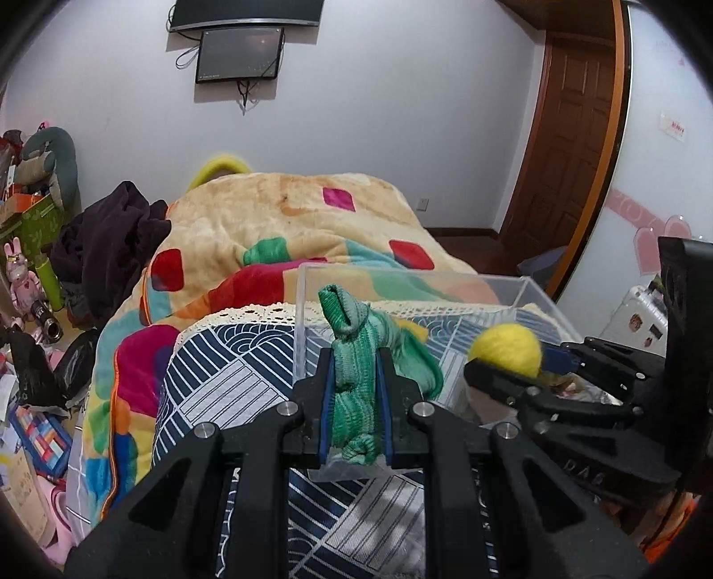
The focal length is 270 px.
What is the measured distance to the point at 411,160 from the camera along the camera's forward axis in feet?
5.13

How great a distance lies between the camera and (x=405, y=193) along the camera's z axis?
1.70 metres

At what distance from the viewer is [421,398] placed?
85 mm

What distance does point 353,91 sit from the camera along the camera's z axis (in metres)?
1.18

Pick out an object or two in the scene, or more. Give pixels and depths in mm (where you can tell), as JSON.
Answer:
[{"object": "green knitted glove", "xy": [357, 356], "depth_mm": 112}, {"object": "blue-and-white patterned cloth", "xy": [223, 383], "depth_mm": 193}, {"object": "colourful blanket", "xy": [276, 223], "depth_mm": 570}, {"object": "clear plastic box", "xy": [415, 279]}]

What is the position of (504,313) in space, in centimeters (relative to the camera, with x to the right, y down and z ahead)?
(18.4, 3.2, 30.7)

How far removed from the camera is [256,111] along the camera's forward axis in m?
1.07

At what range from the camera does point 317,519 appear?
0.407 feet

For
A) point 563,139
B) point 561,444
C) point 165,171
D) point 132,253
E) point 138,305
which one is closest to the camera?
point 561,444

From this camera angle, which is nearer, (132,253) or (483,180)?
(132,253)

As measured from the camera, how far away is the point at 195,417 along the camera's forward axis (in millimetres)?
163

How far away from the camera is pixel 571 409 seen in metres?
0.08

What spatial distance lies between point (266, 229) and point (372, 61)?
48.63 inches

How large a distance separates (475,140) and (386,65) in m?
0.86

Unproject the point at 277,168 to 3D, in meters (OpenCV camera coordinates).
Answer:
(-0.420, -0.631, 1.311)

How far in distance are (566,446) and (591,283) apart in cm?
136.0

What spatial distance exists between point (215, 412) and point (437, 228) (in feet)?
6.68

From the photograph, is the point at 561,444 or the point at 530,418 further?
the point at 530,418
